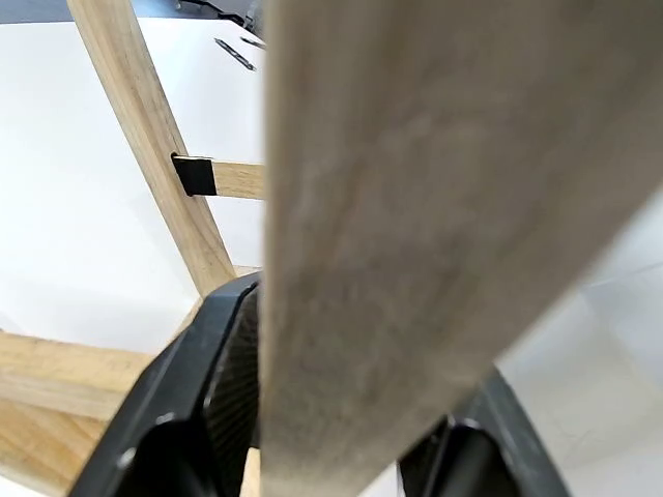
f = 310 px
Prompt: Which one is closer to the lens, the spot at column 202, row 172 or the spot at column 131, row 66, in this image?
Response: spot at column 131, row 66

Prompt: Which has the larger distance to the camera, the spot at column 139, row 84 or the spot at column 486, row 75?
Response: spot at column 139, row 84

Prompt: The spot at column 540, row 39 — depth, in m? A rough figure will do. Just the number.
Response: 0.04

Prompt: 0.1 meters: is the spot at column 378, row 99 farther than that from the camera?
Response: No

